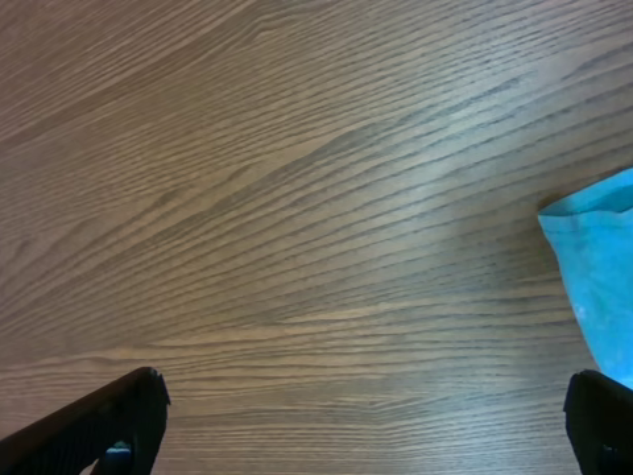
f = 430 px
what sideways move puts the gripper in line with the cloth at (x=631, y=230)? In inches, please. Number only. Use signs: + is right.
5.7
How far does the arm still need to advance before the fingertips are even with the cloth at (x=631, y=230)? In inches, please. Number only.
5.6
